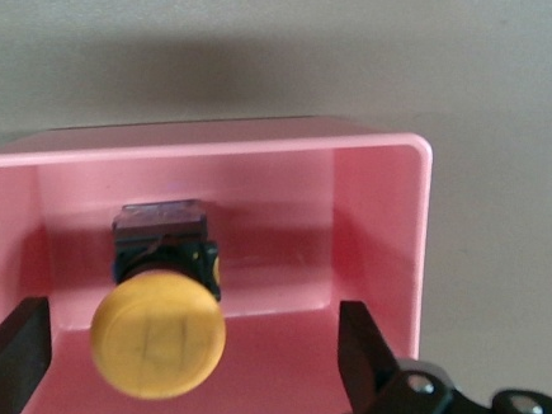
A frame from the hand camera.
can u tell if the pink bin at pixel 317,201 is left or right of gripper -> From what I can see, right.
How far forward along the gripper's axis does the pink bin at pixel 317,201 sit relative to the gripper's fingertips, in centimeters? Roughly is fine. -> That'd be 6 centimeters.
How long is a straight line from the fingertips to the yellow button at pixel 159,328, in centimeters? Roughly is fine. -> That's about 3 centimeters.
